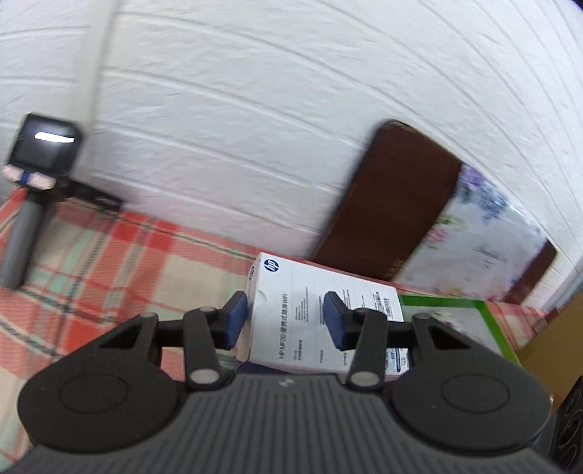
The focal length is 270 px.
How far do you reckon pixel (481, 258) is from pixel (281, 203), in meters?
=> Just about 0.446 meters.
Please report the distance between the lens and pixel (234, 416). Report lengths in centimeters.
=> It's about 4.9 centimeters away.
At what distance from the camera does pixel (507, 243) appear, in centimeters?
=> Pixel (507, 243) sits about 46.4 centimeters away.
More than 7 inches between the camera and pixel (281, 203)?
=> Yep
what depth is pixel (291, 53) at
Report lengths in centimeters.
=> I'd estimate 26.2 centimeters.
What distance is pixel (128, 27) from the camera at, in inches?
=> Pixel (128, 27) sits about 8.2 inches away.
